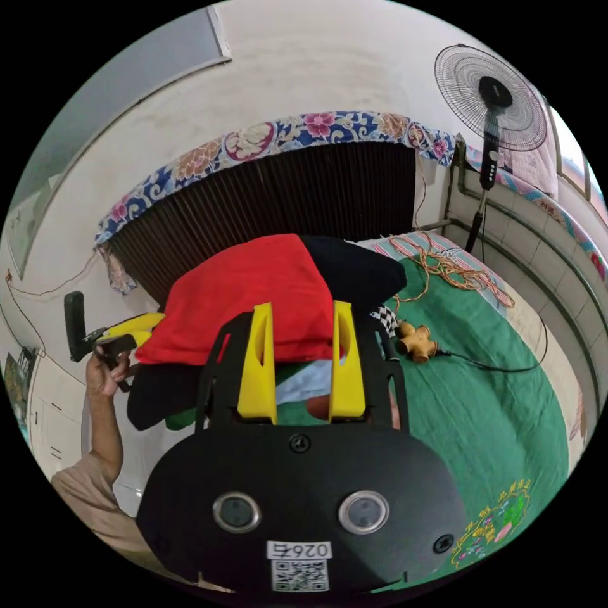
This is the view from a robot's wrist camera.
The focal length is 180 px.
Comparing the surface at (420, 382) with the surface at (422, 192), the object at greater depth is the surface at (422, 192).
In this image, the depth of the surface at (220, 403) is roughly 6.1 centimeters.
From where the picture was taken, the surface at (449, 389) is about 29.7 centimeters away.
